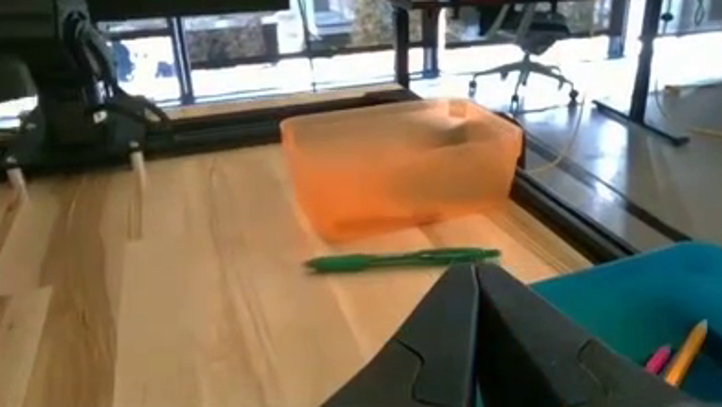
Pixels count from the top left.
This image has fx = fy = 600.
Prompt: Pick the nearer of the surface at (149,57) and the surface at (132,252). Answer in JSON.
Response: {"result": "surface at (132,252)"}

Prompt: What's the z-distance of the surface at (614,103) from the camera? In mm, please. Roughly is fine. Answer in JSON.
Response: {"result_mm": 3463}

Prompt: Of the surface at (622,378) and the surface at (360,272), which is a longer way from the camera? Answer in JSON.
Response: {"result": "surface at (360,272)"}

